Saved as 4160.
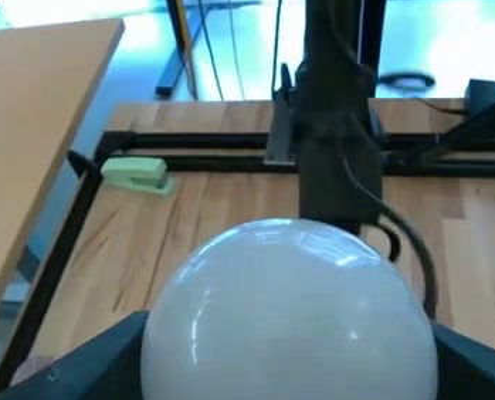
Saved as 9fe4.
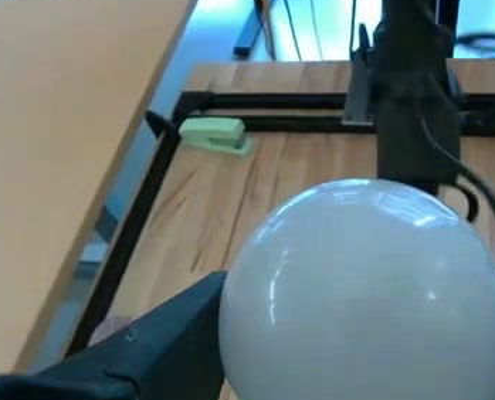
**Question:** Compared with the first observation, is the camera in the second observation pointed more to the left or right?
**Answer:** left

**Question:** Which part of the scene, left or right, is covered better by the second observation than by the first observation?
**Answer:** left

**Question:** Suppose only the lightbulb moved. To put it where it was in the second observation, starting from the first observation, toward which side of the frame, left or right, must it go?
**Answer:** right

